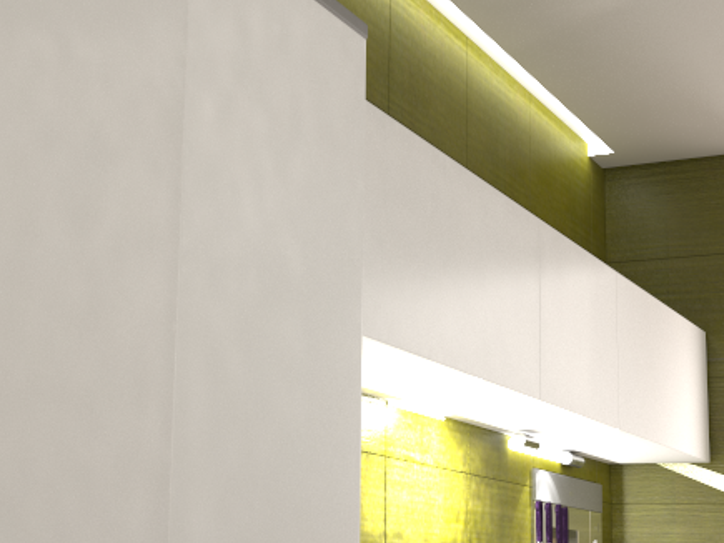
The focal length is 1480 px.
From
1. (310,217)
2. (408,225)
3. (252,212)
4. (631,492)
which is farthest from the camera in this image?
(631,492)

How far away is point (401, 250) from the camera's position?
277cm

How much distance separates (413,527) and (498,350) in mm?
590

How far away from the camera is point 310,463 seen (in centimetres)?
208

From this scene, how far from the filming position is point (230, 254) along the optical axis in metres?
1.92

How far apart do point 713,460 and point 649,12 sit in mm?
1725

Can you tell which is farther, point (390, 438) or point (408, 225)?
point (390, 438)

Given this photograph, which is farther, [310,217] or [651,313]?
[651,313]

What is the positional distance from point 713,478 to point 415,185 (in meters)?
2.48

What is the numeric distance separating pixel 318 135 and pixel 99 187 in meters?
0.59

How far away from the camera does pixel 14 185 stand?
1.52 meters

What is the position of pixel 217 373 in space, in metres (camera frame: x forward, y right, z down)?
(1.87, -0.18, 0.13)

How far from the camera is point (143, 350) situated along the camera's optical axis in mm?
1715

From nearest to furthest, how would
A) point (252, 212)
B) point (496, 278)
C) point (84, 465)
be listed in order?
point (84, 465), point (252, 212), point (496, 278)

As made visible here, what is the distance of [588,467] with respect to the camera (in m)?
4.87

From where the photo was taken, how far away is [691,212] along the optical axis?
5147mm

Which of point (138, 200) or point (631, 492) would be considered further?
point (631, 492)

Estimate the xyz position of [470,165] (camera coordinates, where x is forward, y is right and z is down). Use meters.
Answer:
(4.10, 0.29, -0.29)

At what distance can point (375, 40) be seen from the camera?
11.7ft

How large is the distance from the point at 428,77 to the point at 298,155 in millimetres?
1795

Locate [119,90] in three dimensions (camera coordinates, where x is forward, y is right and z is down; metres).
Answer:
(1.71, -0.28, -0.21)

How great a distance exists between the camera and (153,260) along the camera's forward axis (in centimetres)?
175

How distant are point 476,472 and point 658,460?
1.16 m
